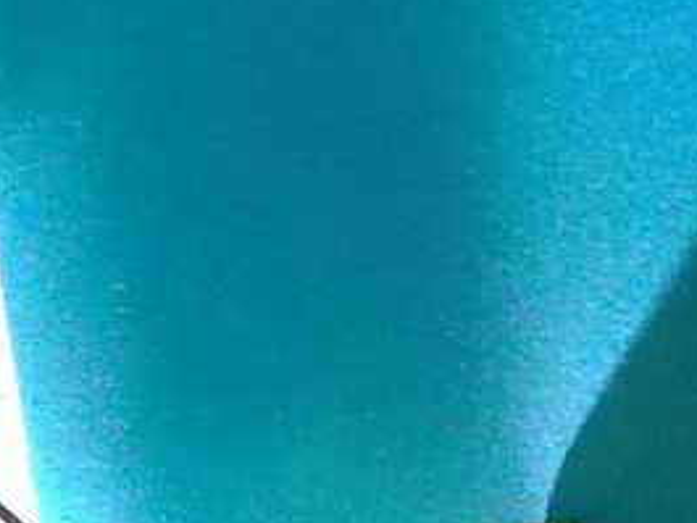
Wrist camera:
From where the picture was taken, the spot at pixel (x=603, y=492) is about 3.4 inches away.
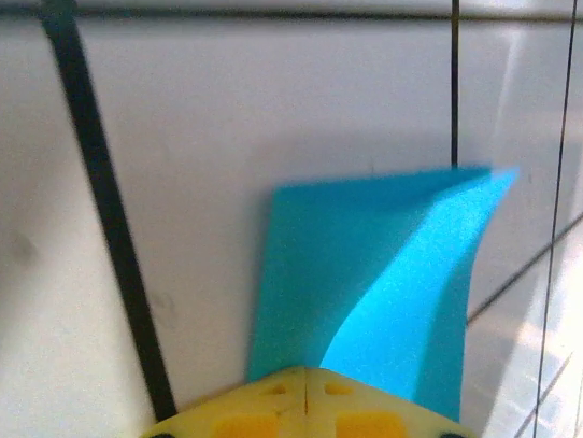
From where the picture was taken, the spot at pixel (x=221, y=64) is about 2.8 inches away.
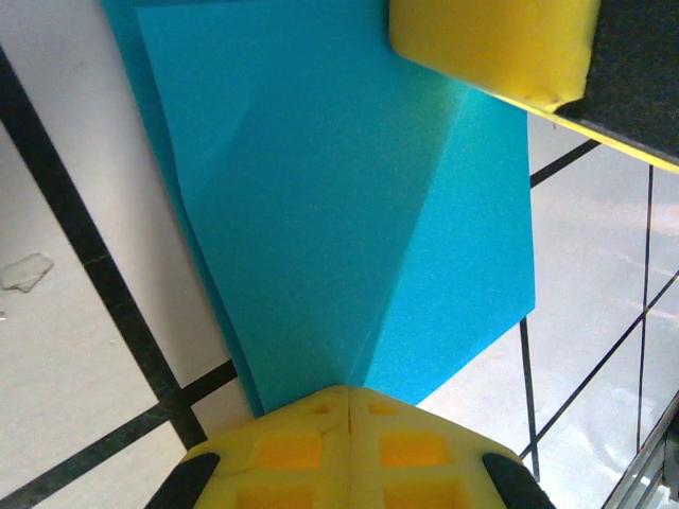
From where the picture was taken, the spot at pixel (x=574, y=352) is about 6.5 inches away.
